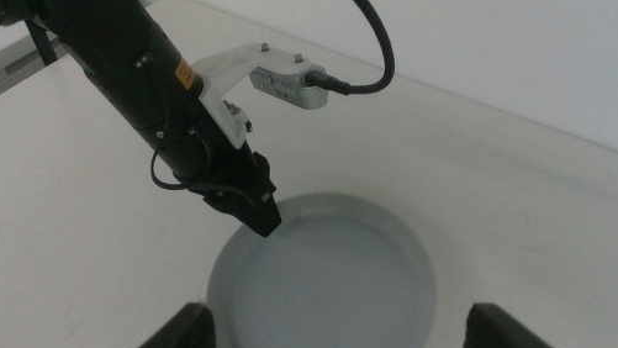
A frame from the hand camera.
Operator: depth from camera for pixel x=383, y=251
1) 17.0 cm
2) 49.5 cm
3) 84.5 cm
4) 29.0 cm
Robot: 2)
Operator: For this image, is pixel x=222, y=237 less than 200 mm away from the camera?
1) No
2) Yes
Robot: 1)
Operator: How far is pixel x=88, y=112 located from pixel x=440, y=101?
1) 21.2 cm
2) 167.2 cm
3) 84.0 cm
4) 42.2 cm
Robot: 4)
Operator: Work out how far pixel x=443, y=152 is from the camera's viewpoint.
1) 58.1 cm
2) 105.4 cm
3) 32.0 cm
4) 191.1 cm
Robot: 1)
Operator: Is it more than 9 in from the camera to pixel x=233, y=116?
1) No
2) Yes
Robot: 2)
